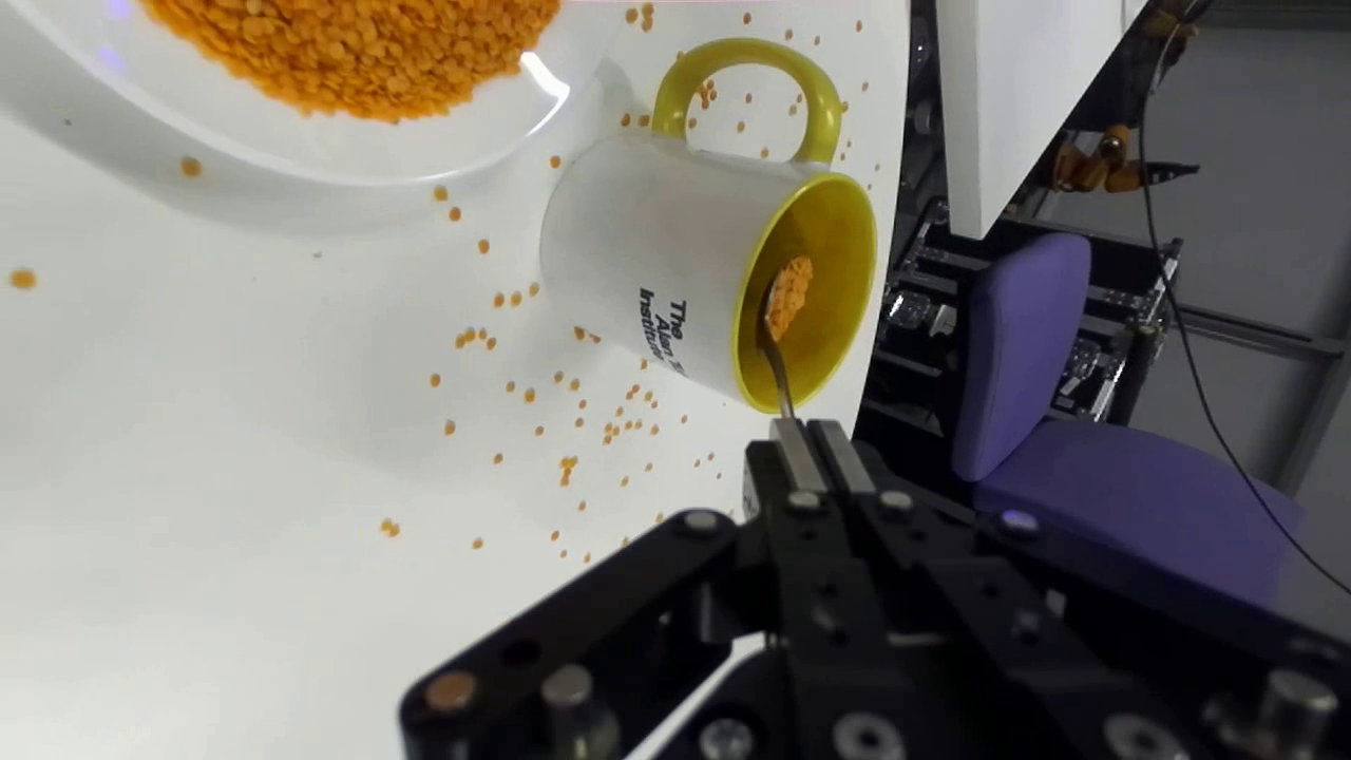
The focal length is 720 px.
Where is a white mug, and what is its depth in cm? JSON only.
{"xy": [678, 223], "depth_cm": 22.7}
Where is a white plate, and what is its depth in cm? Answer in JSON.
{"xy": [330, 149], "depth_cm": 18.9}
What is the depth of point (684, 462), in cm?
39.2
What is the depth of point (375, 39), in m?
0.19
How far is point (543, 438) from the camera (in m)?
0.30
